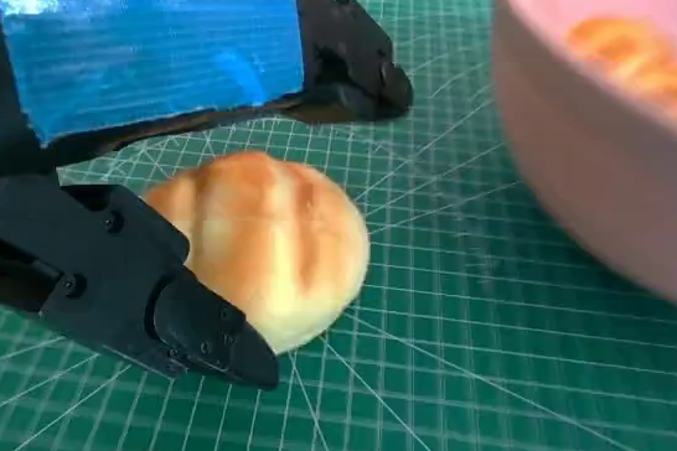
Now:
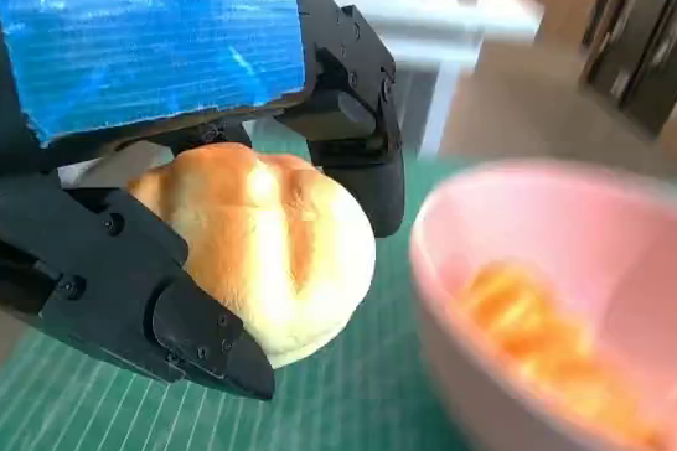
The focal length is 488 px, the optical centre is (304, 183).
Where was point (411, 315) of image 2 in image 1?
[478, 102]
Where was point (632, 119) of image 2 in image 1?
out of view
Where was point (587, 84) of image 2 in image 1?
out of view
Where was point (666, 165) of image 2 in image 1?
out of view
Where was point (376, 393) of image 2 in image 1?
[436, 185]
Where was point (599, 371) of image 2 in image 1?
out of view
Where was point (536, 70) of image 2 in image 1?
out of view
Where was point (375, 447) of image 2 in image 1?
[435, 241]
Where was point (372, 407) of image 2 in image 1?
[432, 199]
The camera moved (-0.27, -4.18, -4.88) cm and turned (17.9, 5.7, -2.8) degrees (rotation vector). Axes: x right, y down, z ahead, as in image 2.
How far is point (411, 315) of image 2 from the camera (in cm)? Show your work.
In image 1: (478, 102)
Lens distortion: small
Without the rotation = (478, 102) rotated by (-17.9, -5.7, 2.8) degrees = (425, 263)
Shift in y = 263 - 315 = -52 px
Pixels from centre = 263 - 183 = 80 px
Depth = (focal length * move down - pixels from centre * move ahead) / shift = (488 * (-4.18) - 80 * (-4.88)) / (-52) = (-2039.84 - (-390.4)) / (-52) = -1649.44 / (-52) = 31.7 cm
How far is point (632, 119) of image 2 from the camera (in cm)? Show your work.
In image 1: out of view, so can't triangulate
Depth by eye: about 240.1 cm
